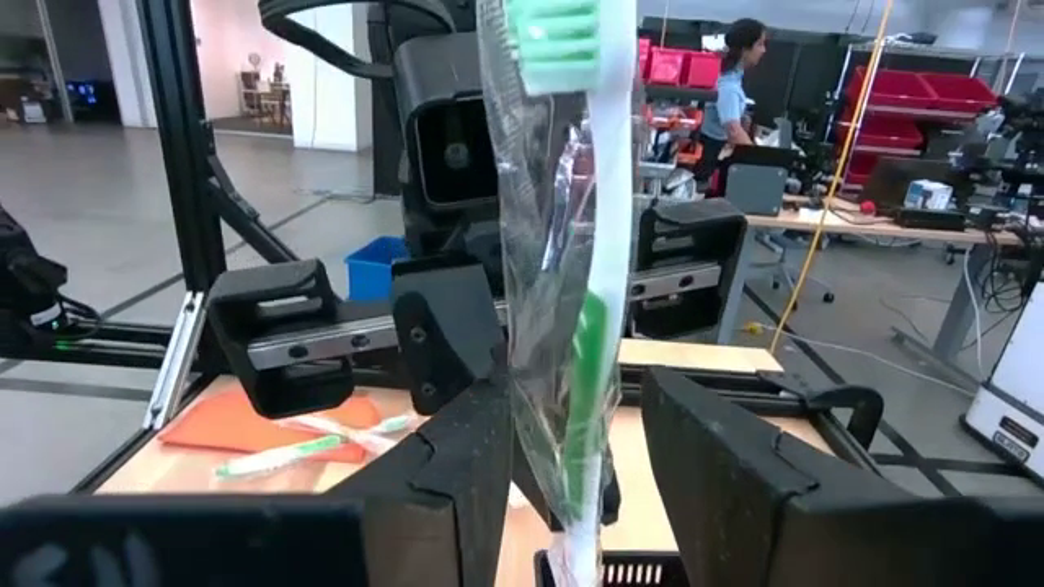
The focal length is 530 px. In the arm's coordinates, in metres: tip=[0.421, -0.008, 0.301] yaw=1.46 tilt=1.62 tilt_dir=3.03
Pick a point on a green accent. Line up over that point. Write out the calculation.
Green accent: pixel (589, 390)
Where the gripper would land: (563, 488)
Gap right in the image ≈ 0.002 m
Gap up in the image ≈ -0.009 m (as if seen from straight overhead; perspective puts the point's pixel above the landing spot)
Image right, in the arm's axes = (cos(yaw), sin(yaw)) = (cos(1.46), sin(1.46)) = (0.111, 0.994)
Image up, in the arm's axes = (-sin(yaw), cos(yaw)) = (-0.994, 0.111)
Move = gap right × image right + gap up × image up = 0.002 × (0.111, 0.994) + (-0.009) × (-0.994, 0.111) = (0.009, 0.001) m
Goal = tip + move = (0.421, -0.008) + (0.009, 0.001) = (0.430, -0.007) m
Distance to move = √(0.009² + 0.001²) = 0.009 m
Already lined up (within 0.02 m)? 0.009 < 0.02, so yes
